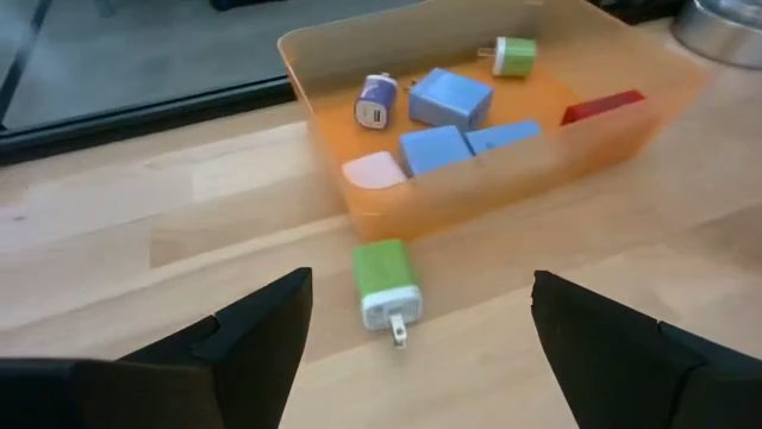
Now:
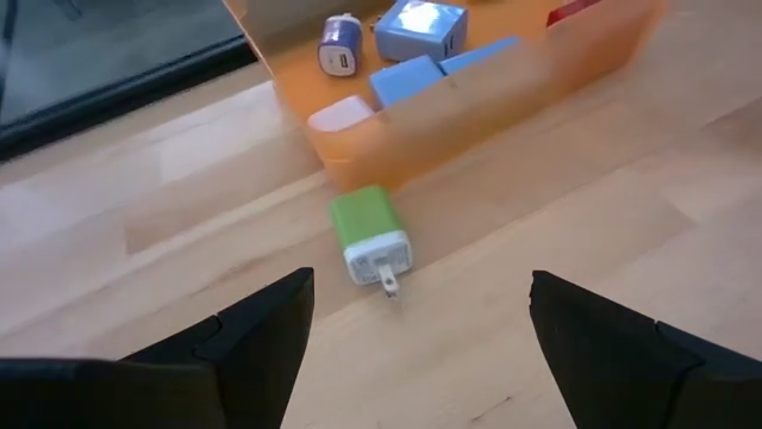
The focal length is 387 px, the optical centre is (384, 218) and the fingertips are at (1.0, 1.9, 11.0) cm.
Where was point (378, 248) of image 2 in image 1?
[394, 300]
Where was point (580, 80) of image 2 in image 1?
[586, 170]
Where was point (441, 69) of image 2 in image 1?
[465, 140]
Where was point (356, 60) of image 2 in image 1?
[388, 116]
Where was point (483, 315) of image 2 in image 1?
[482, 373]
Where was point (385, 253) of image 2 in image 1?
[399, 305]
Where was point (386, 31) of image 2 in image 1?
[419, 96]
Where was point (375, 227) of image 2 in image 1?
[392, 279]
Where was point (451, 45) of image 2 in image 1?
[476, 119]
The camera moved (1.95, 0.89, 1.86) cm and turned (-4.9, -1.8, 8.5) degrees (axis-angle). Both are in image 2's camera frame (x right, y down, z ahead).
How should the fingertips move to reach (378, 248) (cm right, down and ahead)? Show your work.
Same point in image 1: (394, 300)
Lens distortion: small
Corrected for the turn = (394, 300) rotated by (4.9, 1.8, -8.5) degrees = (415, 263)
Shift in x = 415 - 378 = 37 px
Pixels from centre = 415 - 384 = 31 px
Depth = (focal length · move right - pixels from centre · move ahead) / shift = (387 · 1.95 - 31 · 1.86) / 37 = (754.65 - 57.66) / 37 = 696.99 / 37 = 18.8 cm
Right of the camera = (x - centre x) · depth / focal length = (378 - 384) · 18.8 / 387 = -0.3 cm
Down from the camera = (y - centre y) · depth / focal length = (248 - 218) · 18.8 / 387 = 1.5 cm
Offset = (right, down, depth) - fingertips = (-0.3, 1.5, 18.8) - (1.0, 1.9, 11.0) = (-1.3, -0.4, 7.8) cm
Between the fingers? no
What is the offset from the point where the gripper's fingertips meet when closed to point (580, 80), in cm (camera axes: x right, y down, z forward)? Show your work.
Same point in image 1: (586, 170)
Lens distortion: small
Corrected for the turn = (586, 170) rotated by (4.9, 1.8, -8.5) degrees = (593, 103)
Shift in y = 103 - 80 = 23 px
Pixels from centre = 103 - 218 = -115 px
Depth = (focal length · move down - pixels from centre · move ahead) / shift = (387 · 0.89 - (-115) · 1.86) / 23 = (344.43 - (-213.9)) / 23 = 558.33 / 23 = 24.3 cm
Right of the camera = (x - centre x) · depth / focal length = (580 - 384) · 24.3 / 387 = 12.3 cm
Down from the camera = (y - centre y) · depth / focal length = (80 - 218) · 24.3 / 387 = -8.7 cm
Offset = (right, down, depth) - fingertips = (12.3, -8.7, 24.3) - (1.0, 1.9, 11.0) = (11.3, -10.6, 13.3) cm
Between the fingers? no
